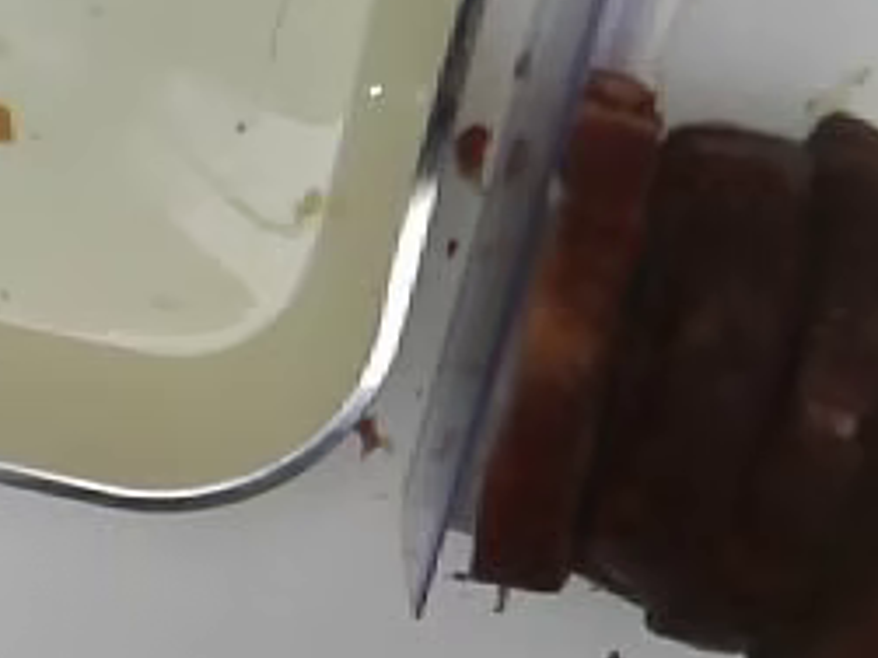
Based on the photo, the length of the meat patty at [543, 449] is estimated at 5.3 cm.
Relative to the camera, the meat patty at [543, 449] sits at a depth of 15.9 cm.
